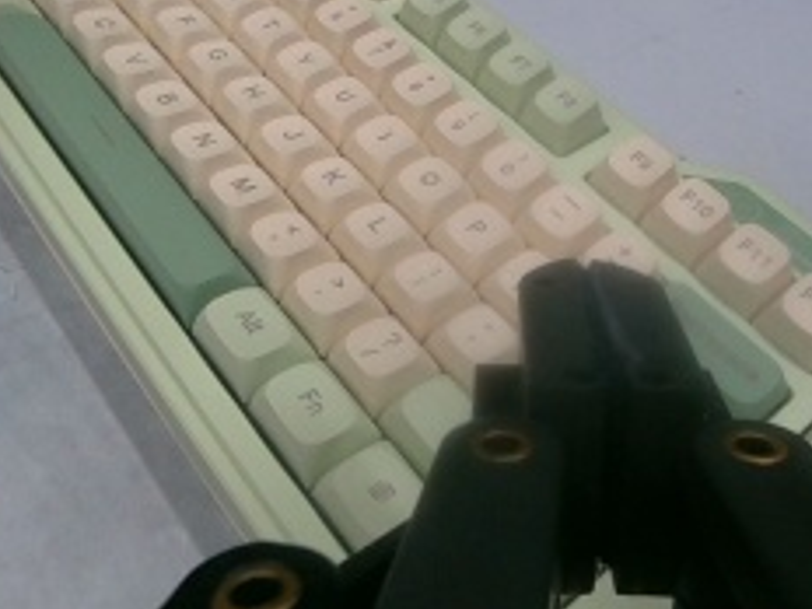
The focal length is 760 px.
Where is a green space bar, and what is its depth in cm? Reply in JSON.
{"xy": [190, 260], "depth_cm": 16.6}
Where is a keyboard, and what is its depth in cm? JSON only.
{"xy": [302, 155], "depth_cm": 19.0}
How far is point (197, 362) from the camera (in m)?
0.159
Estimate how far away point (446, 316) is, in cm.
16.8
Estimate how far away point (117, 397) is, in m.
0.174
